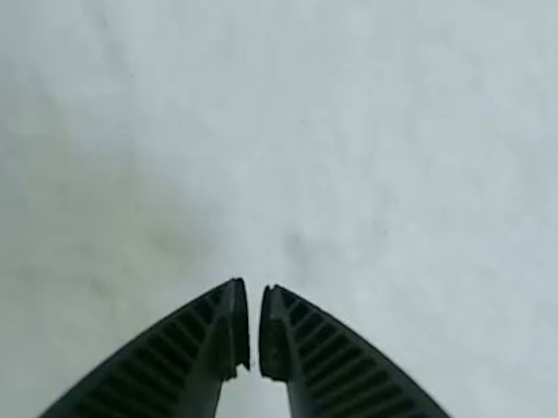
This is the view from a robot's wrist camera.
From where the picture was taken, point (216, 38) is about 5.3 inches away.
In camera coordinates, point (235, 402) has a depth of 6.0 inches.
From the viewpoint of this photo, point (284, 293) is 4.9 inches away.
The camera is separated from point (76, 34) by 5.3 inches.
